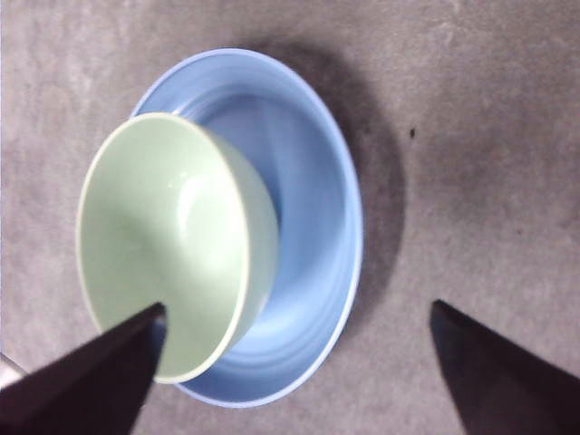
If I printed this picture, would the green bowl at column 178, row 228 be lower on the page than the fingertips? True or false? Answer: false
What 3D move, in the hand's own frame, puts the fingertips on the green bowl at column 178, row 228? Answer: left by 81mm, down by 35mm, forward by 149mm
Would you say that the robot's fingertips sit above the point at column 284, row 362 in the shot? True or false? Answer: true
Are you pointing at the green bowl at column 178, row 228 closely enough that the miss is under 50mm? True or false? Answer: false
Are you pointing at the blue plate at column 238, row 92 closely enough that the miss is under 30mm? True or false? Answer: false
